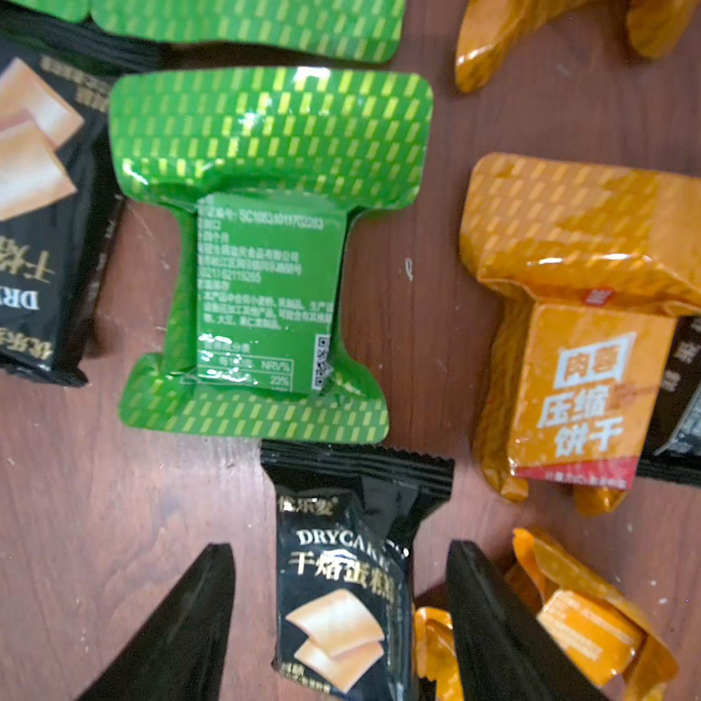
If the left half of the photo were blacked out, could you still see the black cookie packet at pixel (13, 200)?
no
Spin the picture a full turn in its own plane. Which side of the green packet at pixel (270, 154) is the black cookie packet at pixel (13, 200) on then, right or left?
left
